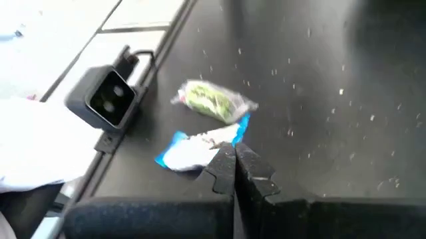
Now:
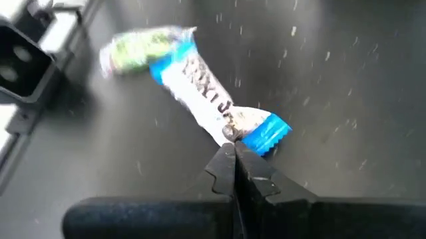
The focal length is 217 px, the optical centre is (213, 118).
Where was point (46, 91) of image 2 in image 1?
[128, 120]
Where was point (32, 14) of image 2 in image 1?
[126, 59]
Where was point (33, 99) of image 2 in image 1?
[120, 126]
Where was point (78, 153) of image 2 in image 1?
[153, 175]
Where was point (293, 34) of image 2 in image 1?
[341, 93]
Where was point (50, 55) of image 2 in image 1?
[134, 92]
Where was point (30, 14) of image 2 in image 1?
[125, 59]
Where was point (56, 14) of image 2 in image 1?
[139, 56]
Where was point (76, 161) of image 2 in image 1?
[151, 182]
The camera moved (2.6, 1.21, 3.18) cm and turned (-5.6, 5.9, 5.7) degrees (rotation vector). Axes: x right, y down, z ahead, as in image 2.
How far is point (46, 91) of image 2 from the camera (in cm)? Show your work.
Same point in image 1: (128, 120)
Lens distortion: small
Corrected for the turn = (128, 120) rotated by (5.6, -5.9, -5.7) degrees = (100, 108)
Parallax in x = 100 - 46 = 54 px
Pixels from centre = 100 - 213 = -113 px
Depth = (focal length × move right - pixels from centre × move ahead) / parallax = (217 × 2.6 - (-113) × 3.18) / 54 = (564.2 - (-359.34)) / 54 = 923.54 / 54 = 17.1 cm
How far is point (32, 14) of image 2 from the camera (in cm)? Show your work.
Same point in image 1: (126, 59)
Lens distortion: small
Corrected for the turn = (126, 59) rotated by (5.6, -5.9, -5.7) degrees = (88, 43)
Parallax in x = 88 - 32 = 56 px
Pixels from centre = 88 - 213 = -125 px
Depth = (focal length × move right - pixels from centre × move ahead) / parallax = (217 × 2.6 - (-125) × 3.18) / 56 = (564.2 - (-397.5)) / 56 = 961.7 / 56 = 17.2 cm
